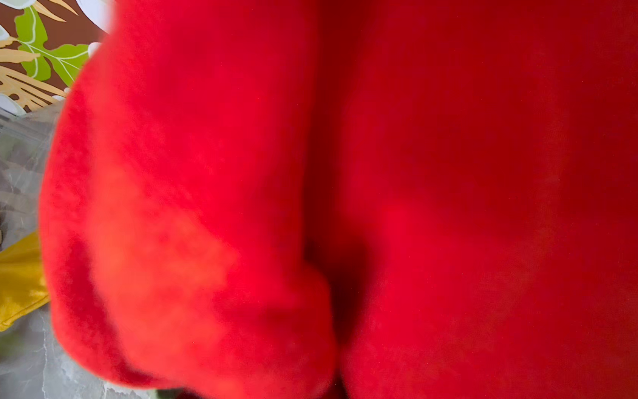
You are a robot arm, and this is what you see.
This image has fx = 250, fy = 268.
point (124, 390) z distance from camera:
23 cm
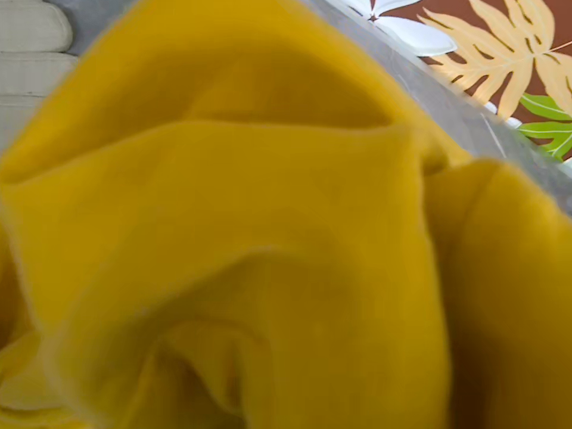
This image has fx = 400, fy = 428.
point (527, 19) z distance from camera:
42 cm
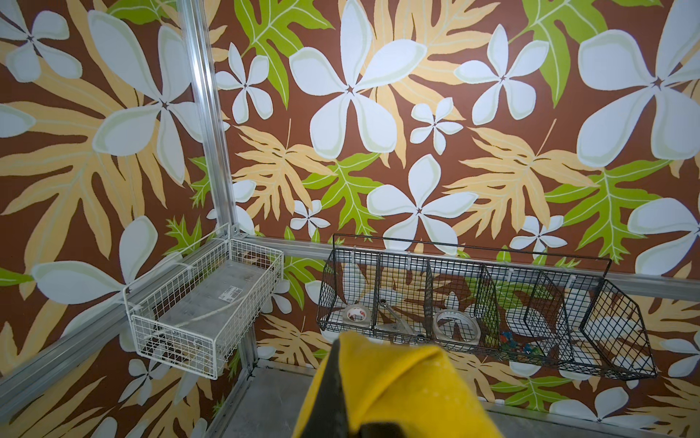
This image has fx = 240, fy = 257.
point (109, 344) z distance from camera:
39 cm
